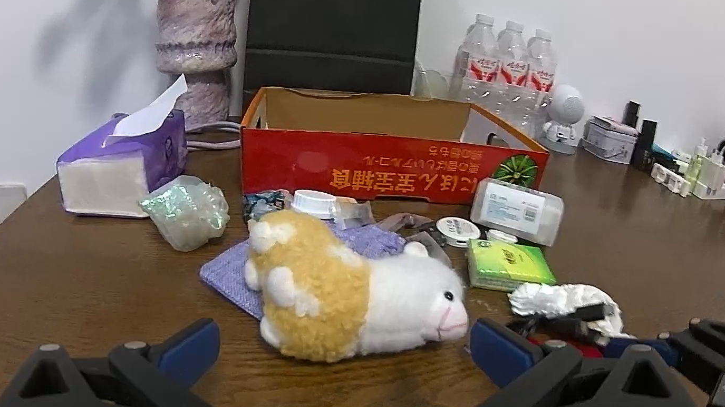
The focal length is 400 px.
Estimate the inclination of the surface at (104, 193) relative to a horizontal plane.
89°.
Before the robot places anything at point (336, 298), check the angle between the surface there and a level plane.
47°.
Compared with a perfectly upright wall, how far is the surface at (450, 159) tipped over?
3°.
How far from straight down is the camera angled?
64°.
